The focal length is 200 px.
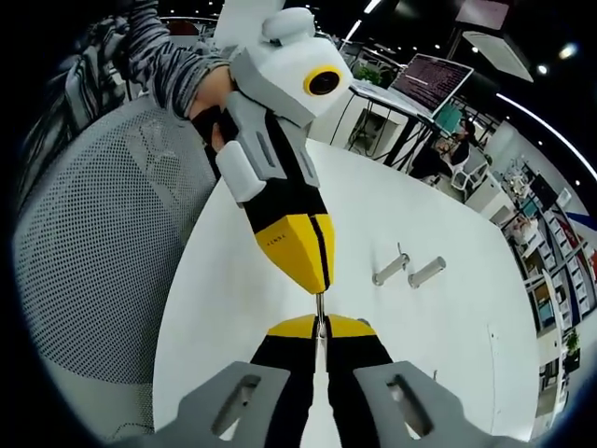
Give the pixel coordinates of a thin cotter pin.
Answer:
(320,306)

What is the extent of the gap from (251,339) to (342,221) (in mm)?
214

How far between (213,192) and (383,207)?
30.5 cm

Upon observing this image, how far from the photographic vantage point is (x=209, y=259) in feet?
0.66

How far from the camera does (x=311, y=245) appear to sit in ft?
0.33

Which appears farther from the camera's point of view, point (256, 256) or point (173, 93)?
point (256, 256)

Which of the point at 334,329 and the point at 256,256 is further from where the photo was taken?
the point at 256,256

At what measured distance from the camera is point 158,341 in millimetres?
126

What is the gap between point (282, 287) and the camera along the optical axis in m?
0.21

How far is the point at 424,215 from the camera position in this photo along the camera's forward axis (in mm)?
409

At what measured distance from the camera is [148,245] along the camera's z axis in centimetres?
16.4

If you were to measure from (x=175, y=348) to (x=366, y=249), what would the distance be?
0.28m

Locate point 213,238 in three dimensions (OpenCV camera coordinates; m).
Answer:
(-0.118, 0.012, 0.219)

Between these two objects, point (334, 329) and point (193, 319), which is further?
point (193, 319)

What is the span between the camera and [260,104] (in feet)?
0.36

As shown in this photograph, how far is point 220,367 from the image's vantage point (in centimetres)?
13.7

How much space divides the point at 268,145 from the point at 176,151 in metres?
0.17

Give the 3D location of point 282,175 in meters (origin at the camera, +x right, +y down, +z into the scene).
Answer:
(-0.016, -0.029, 0.105)
